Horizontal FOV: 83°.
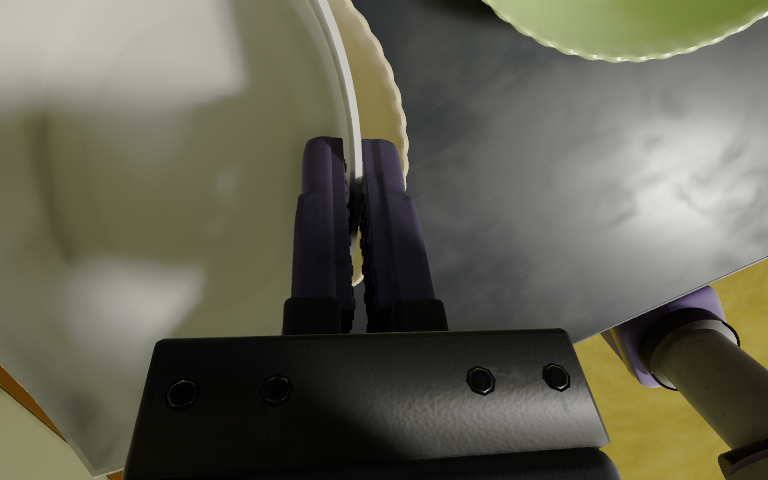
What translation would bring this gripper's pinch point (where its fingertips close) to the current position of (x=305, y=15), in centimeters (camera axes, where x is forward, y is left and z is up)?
(-0.4, 1.2, 4.0)

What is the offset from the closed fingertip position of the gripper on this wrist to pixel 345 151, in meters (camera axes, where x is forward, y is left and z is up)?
(0.007, 0.002, 0.004)

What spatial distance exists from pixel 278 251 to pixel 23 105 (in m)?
0.094

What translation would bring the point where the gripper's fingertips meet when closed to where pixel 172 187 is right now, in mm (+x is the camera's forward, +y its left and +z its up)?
(30, 66, -4)

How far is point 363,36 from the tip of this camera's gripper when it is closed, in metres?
0.056

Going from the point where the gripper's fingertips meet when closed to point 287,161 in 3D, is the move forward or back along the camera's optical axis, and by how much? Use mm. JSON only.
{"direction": "forward", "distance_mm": 23}

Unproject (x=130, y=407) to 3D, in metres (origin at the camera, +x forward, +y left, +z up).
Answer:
(0.164, 0.095, -0.063)

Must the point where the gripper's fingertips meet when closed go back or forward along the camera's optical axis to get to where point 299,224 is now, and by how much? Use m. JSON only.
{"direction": "back", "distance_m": 0.030}

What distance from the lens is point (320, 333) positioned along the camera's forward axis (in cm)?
7.9

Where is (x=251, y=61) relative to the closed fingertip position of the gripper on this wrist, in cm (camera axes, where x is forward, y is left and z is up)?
(1.2, 3.2, 3.4)

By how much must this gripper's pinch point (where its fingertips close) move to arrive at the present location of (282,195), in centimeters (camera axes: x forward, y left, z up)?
(2.8, 2.6, -0.8)

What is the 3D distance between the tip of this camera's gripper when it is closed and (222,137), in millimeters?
52

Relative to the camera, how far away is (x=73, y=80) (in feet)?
0.476

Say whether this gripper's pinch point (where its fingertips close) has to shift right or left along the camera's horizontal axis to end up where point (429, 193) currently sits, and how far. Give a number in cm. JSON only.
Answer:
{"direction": "right", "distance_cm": 3.3}

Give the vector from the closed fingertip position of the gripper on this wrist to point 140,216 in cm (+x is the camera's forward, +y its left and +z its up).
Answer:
(3.5, 8.1, -1.5)

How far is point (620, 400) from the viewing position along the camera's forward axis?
1.860 metres

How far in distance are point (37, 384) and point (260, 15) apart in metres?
0.144

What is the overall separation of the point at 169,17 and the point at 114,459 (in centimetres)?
14.8

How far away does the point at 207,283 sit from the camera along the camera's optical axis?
0.171 m

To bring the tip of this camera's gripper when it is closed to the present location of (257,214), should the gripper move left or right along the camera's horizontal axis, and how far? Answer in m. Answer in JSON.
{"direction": "left", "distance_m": 0.036}
